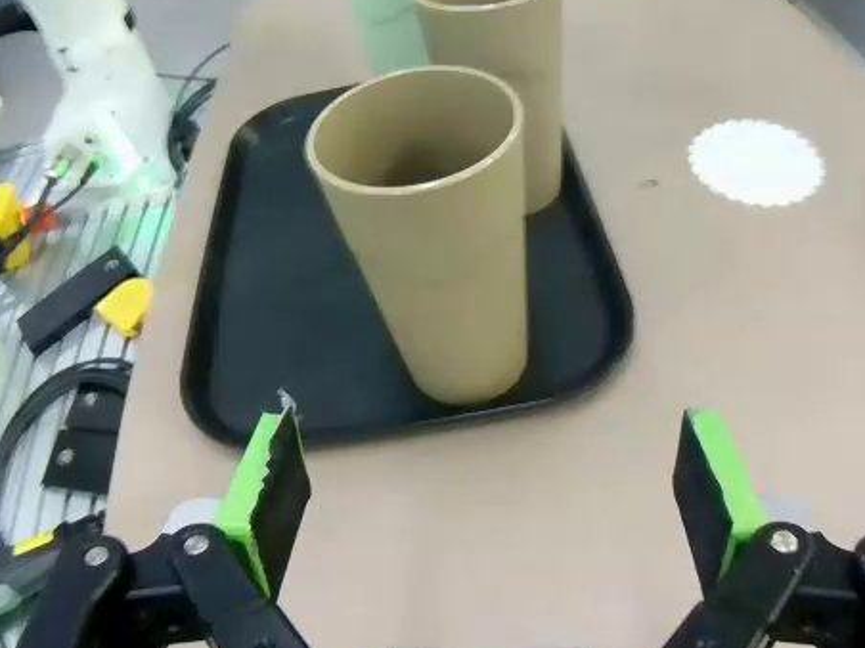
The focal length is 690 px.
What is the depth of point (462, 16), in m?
0.34
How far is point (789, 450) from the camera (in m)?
0.31
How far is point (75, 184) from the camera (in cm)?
74.7
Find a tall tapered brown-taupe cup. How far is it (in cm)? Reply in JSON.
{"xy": [412, 155], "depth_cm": 31.9}
